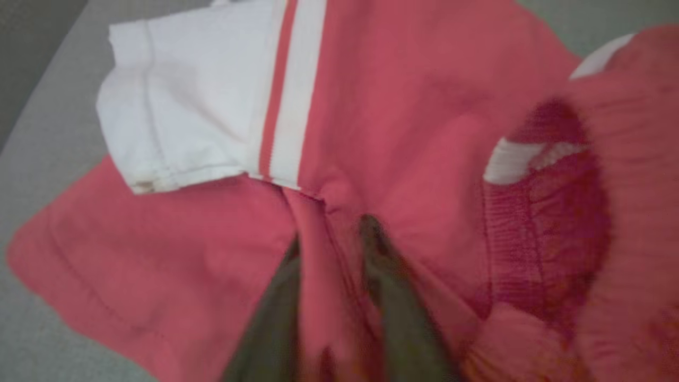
Estimate how far the spot at (74,109) lies from the spot at (124,16) in the physical scene. (Unit: mm) 68
the spot at (124,16) or the spot at (53,148) nearer to camera spot at (53,148)
Depth estimate for the spot at (78,47), please. (Unit: mm) 147
Which one is closer to the lens, the spot at (89,137) or the spot at (586,17), in this image? spot at (89,137)
Camera-to-spot at (74,109) range (mm)? 136
How far is the spot at (70,113) from me, looking through this camera (mm)? 136
Report the point-to-point distance between the spot at (586,17) and the spot at (78,47). (Unit: mm) 329
